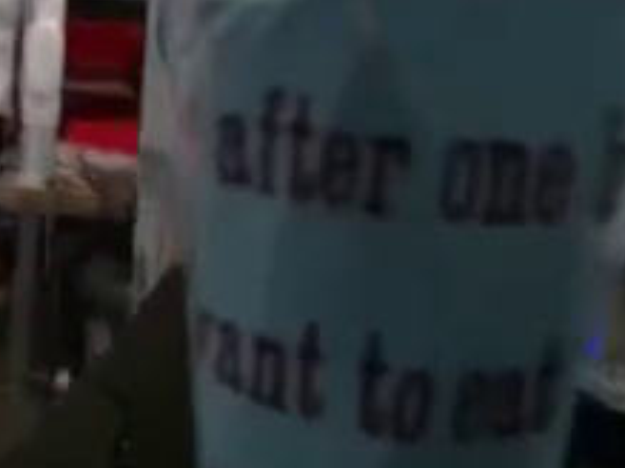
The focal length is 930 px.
The camera depth at the spot at pixel [4, 172] is 2.47 m.
Looking through the camera, the spot at pixel [583, 466] is about 1.27 m away.
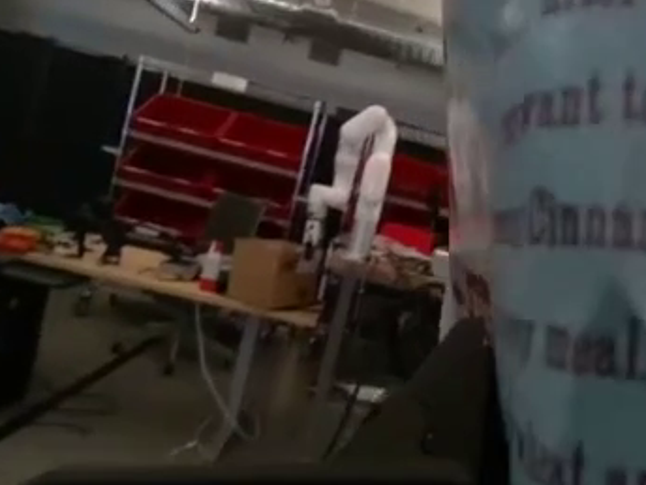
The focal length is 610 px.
The camera depth at the spot at pixel [203, 149] is 4.21 m.
Looking through the camera, the spot at pixel [263, 288] is about 2.62 m away.
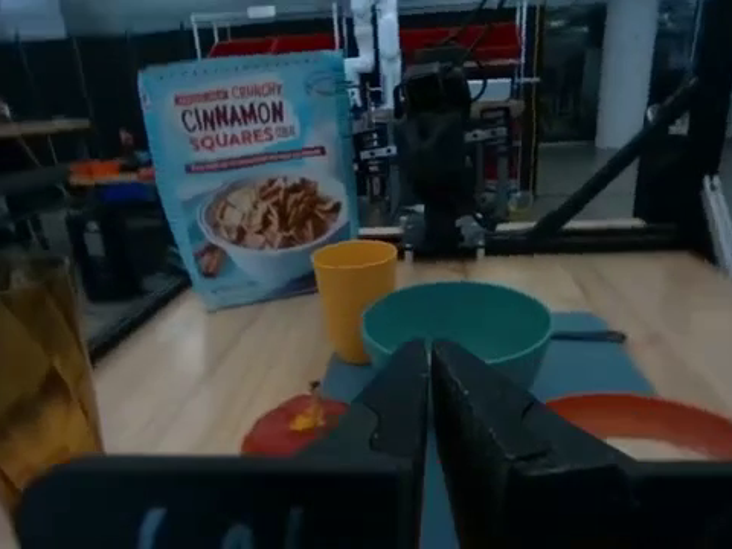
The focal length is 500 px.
The camera depth at the spot at pixel [711, 23] is 0.61 m.
Looking through the camera, the spot at pixel [95, 185] is about 3.08 m away.
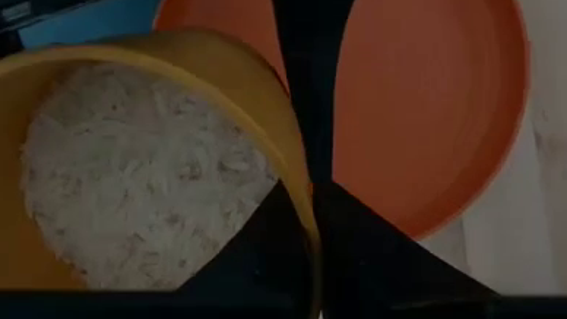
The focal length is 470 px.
The camera depth at the spot at pixel [290, 253] is 0.07 m.
Looking through the camera, the spot at pixel [481, 245] is about 0.28 m away.
